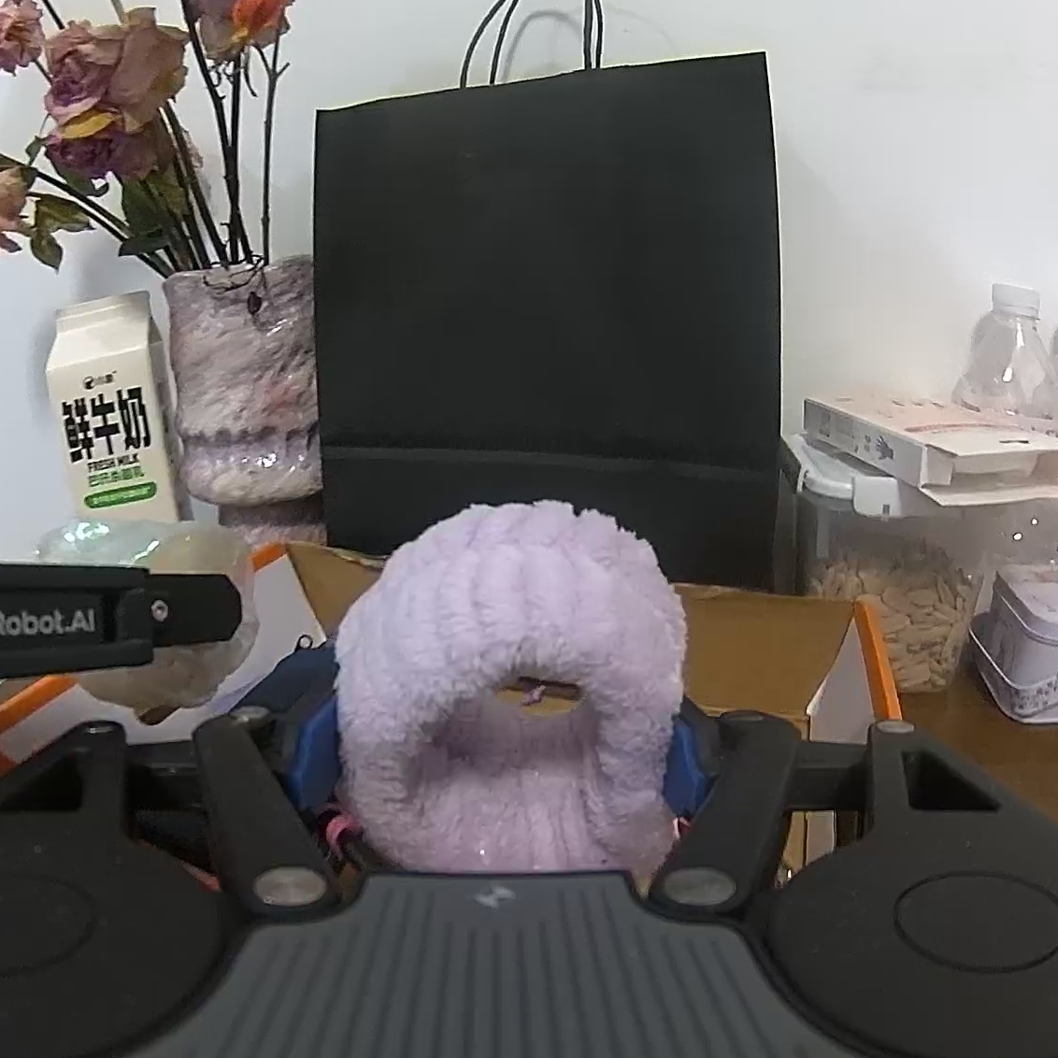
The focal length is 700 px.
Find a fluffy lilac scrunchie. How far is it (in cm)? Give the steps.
Position in the image: (456, 779)
Endpoints: (337, 682), (681, 692)
Apparent span = sqrt((681 - 337)^2 + (692 - 682)^2) = 344 px
Physical span ≈ 5.6 cm
Depth = focal length * physical span / apparent span = 700 * 5.6 / 344 = 11.4 cm
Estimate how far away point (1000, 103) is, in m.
0.29
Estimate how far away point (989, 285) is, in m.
0.34
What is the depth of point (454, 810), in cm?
11.6
